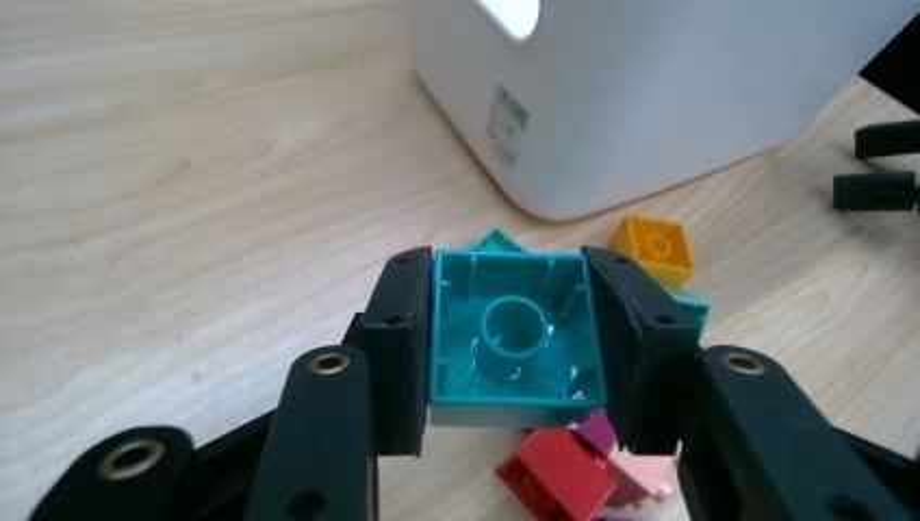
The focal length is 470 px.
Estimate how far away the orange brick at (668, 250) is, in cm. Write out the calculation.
Physical size: about 4.2 cm
Edges: (623, 218), (693, 269)
Apparent size = sqrt((693 - 623)^2 + (269 - 218)^2) = 87 px
Distance = focal length * physical size / apparent size = 470 * 4.2 / 87 = 22.7 cm
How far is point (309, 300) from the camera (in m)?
0.208
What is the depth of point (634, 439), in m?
0.078
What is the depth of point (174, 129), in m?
0.250
